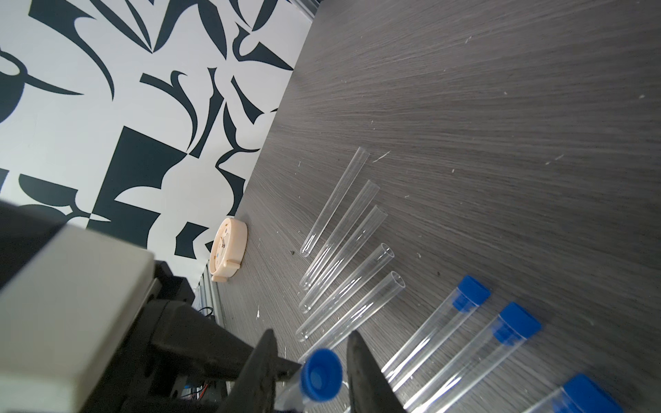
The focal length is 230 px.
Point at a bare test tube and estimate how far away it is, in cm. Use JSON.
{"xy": [361, 155], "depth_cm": 29.0}
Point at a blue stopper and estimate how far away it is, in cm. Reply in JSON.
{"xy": [473, 296], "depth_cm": 14.8}
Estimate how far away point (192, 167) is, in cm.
61.1
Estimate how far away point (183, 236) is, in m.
0.65
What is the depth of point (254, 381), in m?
0.07
